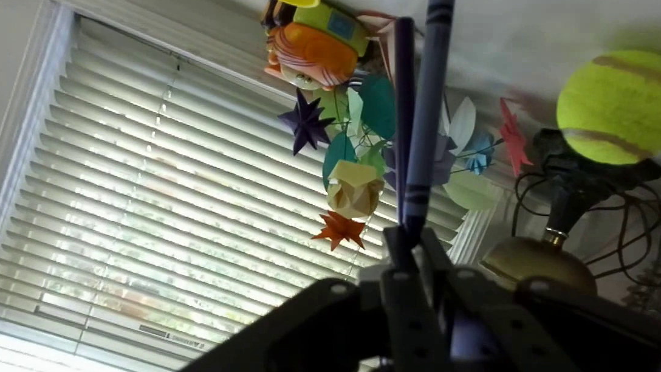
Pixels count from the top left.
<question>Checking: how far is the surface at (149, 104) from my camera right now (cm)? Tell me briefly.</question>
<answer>The surface at (149, 104) lies at roughly 58.6 cm from the camera.</answer>
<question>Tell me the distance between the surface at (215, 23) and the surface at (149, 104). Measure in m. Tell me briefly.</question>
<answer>The distance separating the surface at (215, 23) and the surface at (149, 104) is roughly 0.137 m.</answer>
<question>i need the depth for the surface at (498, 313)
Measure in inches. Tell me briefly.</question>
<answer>From where the picture was taken, the surface at (498, 313) is about 4.0 in away.</answer>
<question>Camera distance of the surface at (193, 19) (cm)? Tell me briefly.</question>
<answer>The camera is separated from the surface at (193, 19) by 54.8 cm.</answer>
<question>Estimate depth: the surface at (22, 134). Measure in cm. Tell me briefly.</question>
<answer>The surface at (22, 134) lies at roughly 54.6 cm from the camera.</answer>
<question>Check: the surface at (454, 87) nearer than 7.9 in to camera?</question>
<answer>No</answer>
